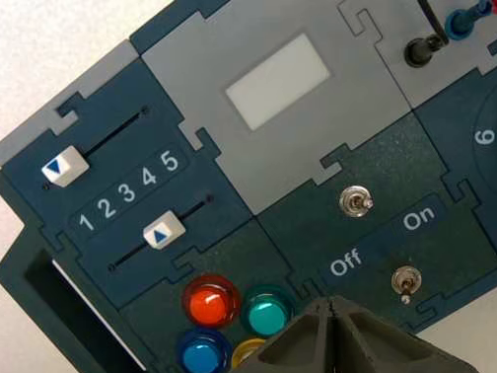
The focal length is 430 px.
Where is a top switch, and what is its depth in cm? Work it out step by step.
Position in the image: (67, 167)
Endpoints: (49, 180), (81, 155)
Span in the image = √((81 - 49)² + (180 - 155)²) = 41 px
Actual span ≈ 1.9 cm
Depth = focal length × actual span / span in the image = 430 × 1.9 / 41 = 19.9 cm
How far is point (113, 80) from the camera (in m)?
0.210
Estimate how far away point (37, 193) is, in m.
0.221
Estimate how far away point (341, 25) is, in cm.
20.4
